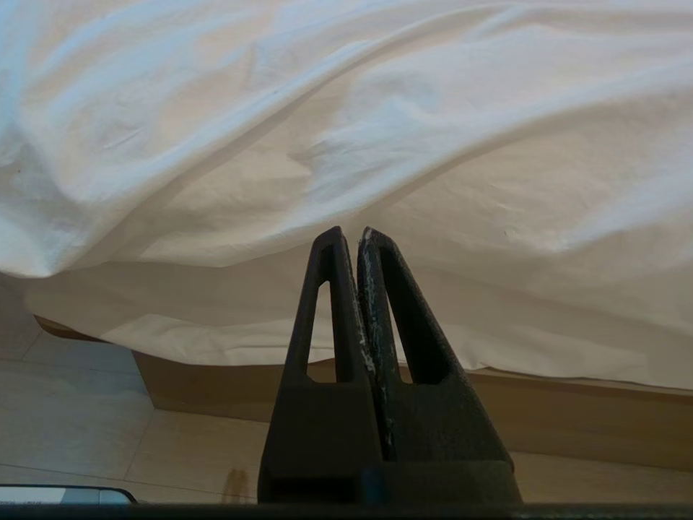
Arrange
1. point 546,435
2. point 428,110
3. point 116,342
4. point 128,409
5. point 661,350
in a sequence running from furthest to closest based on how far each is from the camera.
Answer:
point 128,409 → point 546,435 → point 116,342 → point 661,350 → point 428,110

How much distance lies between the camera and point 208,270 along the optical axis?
0.477m

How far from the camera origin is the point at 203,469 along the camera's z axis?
72.1cm

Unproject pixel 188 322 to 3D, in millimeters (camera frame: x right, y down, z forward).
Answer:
(-183, 72, 527)

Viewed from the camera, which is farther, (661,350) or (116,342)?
(116,342)

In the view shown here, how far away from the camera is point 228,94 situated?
370mm

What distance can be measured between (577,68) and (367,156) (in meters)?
0.175

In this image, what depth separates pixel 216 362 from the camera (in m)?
0.520

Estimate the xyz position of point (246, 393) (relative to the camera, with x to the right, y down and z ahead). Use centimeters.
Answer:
(-15.5, 20.4, 70.3)

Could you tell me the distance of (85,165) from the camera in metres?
0.347

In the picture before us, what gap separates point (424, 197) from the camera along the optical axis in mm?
340

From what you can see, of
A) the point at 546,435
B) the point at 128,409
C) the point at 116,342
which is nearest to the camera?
the point at 116,342

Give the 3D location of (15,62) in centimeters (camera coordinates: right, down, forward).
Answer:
(-27.0, -16.1, 36.1)

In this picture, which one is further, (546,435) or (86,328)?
(546,435)

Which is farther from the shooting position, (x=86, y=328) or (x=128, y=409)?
(x=128, y=409)

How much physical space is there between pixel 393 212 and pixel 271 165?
0.101 meters

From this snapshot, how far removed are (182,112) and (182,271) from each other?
0.593 feet

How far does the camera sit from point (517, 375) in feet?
1.665

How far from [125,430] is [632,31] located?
86.4 cm

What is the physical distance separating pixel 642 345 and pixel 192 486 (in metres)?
0.636

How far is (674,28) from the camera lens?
40.0 cm

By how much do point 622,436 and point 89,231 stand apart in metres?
0.728

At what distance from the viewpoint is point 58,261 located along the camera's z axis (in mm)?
354
